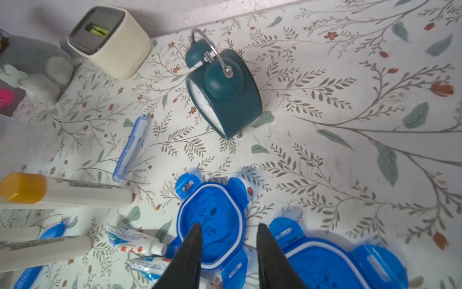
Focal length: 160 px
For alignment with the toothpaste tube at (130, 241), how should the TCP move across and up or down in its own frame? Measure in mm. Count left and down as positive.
129, 113
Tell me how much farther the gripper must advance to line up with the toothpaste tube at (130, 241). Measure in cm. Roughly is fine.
7
